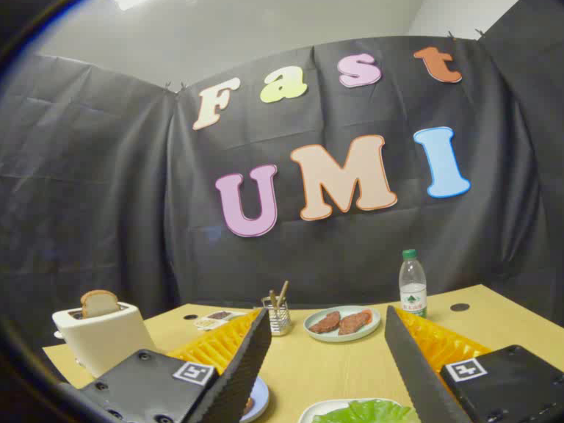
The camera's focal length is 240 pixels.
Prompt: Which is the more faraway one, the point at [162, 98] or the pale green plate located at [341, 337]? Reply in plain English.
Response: It would be the point at [162, 98].

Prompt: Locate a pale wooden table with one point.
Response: [334, 370]

